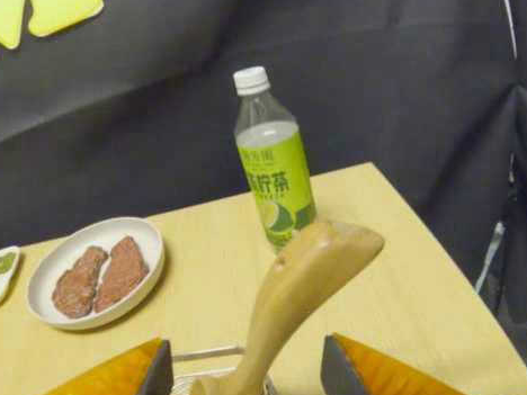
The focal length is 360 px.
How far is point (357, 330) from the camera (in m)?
0.27
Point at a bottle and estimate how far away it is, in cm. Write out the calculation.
Position in the image: (274, 168)
Edge pixels: (243, 164), (303, 149)
Size in pixels = sqrt((303 - 243)**2 + (164 - 149)**2) = 62 px
Physical size ~ 5.8 cm
Depth = focal length * physical size / size in pixels = 360 * 5.8 / 62 = 33.7 cm
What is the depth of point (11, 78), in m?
0.55
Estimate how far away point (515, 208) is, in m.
0.69
